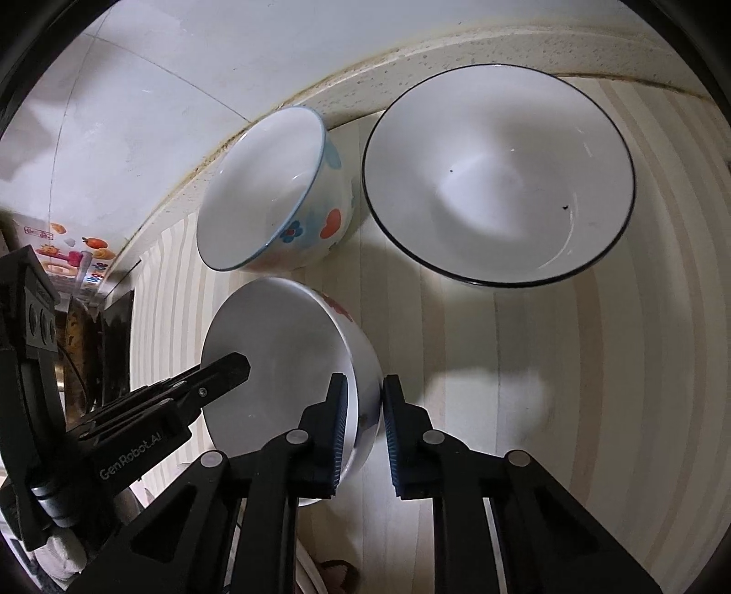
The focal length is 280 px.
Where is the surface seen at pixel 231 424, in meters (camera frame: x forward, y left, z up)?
(0.148, 0.080, -0.068)

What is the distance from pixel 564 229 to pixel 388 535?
200mm

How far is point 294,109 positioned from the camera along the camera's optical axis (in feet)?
0.440

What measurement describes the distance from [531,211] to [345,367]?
0.131 m

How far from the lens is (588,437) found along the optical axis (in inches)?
3.68

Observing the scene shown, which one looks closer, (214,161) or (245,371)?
(245,371)

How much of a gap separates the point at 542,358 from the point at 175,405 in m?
0.186

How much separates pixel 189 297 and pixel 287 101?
0.230 m

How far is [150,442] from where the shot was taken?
0.096 metres

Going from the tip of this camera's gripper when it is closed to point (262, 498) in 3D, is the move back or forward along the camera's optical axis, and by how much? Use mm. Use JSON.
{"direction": "back", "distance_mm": 81}

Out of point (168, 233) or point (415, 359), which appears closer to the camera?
point (415, 359)

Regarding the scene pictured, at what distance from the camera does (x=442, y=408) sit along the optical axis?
13.4cm

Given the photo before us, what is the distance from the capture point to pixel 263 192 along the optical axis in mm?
194

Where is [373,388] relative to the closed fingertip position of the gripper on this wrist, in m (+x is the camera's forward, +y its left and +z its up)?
(-0.028, -0.003, 0.008)

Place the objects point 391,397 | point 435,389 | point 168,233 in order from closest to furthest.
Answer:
1. point 391,397
2. point 435,389
3. point 168,233

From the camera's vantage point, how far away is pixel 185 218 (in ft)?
1.045

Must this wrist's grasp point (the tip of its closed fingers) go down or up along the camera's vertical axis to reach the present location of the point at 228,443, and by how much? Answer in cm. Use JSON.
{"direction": "down", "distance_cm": 4.1}

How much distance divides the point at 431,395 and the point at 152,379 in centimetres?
39.5

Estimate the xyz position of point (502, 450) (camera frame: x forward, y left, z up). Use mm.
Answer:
(115, -69, -69)

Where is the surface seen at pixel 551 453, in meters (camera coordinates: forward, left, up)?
(0.102, -0.092, -0.069)

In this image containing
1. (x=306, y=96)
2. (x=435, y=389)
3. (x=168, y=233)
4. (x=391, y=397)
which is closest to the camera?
(x=391, y=397)

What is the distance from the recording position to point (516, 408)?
0.380 feet

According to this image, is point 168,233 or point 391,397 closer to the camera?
point 391,397

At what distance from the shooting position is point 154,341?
32.9 centimetres

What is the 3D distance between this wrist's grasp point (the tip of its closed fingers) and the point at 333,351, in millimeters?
35

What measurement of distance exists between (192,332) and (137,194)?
0.688 feet

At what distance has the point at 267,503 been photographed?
47mm
